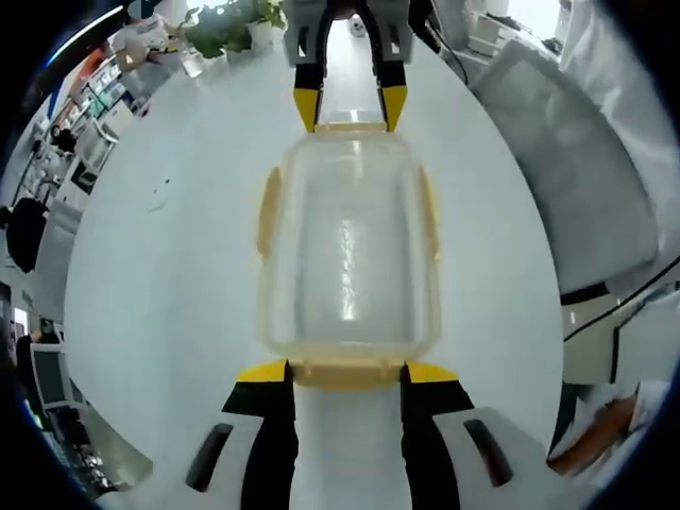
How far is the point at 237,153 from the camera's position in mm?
293

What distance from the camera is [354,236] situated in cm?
19.5

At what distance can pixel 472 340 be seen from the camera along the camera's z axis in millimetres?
190

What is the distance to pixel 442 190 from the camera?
0.245 metres

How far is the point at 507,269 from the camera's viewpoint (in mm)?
209

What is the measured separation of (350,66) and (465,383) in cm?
58.4

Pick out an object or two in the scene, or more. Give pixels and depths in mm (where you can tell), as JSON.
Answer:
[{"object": "grey mesh chair", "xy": [563, 181]}, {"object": "glossy white table", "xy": [159, 276], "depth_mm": 239}, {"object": "clear container", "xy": [349, 255]}]

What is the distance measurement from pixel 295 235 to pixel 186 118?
49.7cm

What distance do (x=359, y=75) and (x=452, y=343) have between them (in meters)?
0.477

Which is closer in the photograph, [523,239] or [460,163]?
[523,239]

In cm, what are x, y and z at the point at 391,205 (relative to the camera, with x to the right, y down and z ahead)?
(4.2, -4.7, 20.4)

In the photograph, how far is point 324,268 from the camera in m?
0.188

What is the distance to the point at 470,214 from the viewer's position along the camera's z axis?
23.3 cm

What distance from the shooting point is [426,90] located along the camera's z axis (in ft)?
1.043

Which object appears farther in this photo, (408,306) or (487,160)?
(487,160)

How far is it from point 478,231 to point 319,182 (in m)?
0.184

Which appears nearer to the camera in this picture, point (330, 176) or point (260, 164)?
point (330, 176)

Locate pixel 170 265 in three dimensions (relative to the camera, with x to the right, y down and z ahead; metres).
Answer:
(-0.242, 0.012, 0.243)
